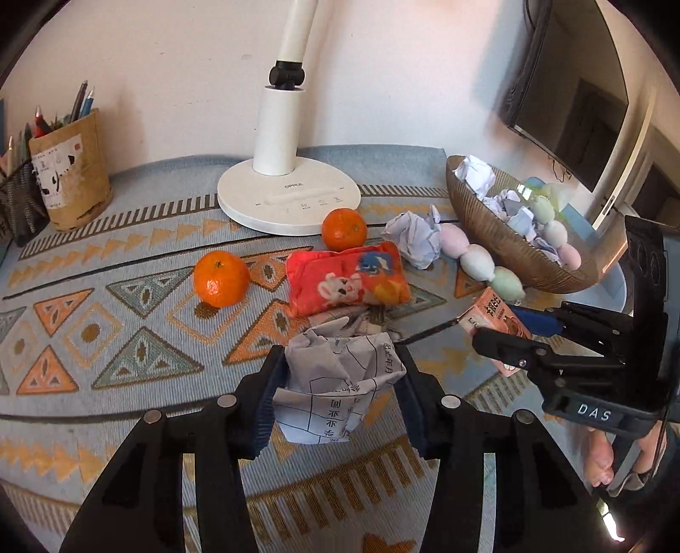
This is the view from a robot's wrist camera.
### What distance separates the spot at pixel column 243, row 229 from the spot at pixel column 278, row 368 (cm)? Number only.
17.0

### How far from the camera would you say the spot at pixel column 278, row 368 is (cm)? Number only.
9.4

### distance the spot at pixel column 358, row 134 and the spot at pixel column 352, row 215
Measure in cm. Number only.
22.4

